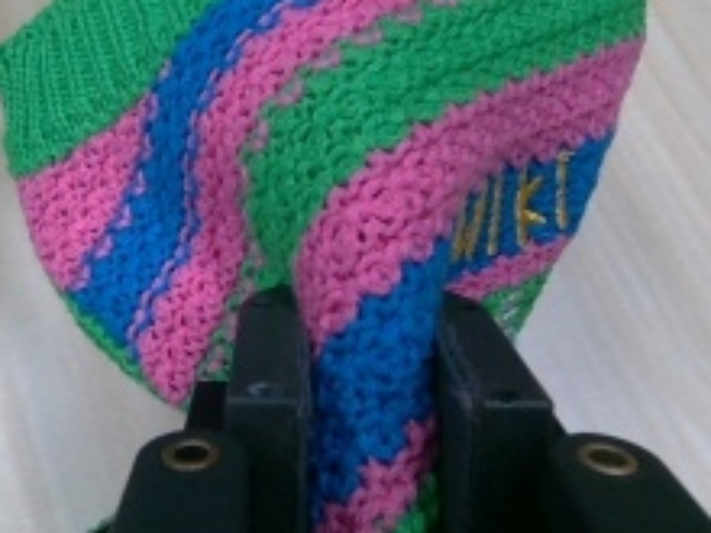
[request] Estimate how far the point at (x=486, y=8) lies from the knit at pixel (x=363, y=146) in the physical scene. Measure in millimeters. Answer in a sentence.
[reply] Measured point to point, the knit at pixel (x=363, y=146) and the point at (x=486, y=8) are 28 mm apart.
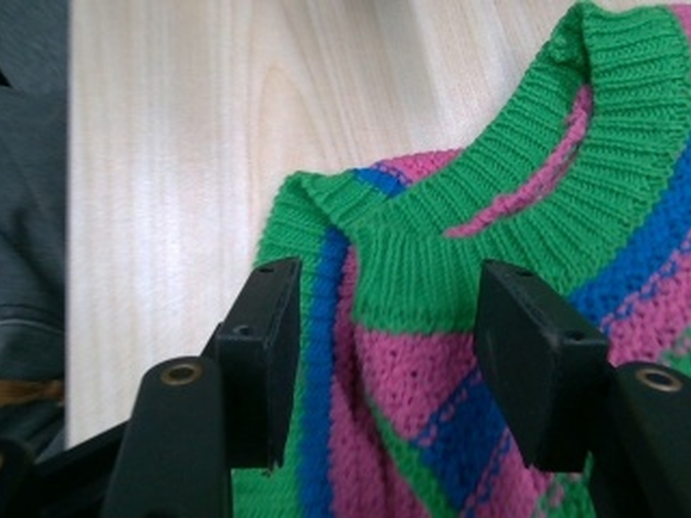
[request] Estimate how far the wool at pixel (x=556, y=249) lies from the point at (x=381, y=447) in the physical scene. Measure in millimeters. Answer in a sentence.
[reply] Measured point to point, the point at (x=381, y=447) and the wool at pixel (x=556, y=249) are 63 mm apart.
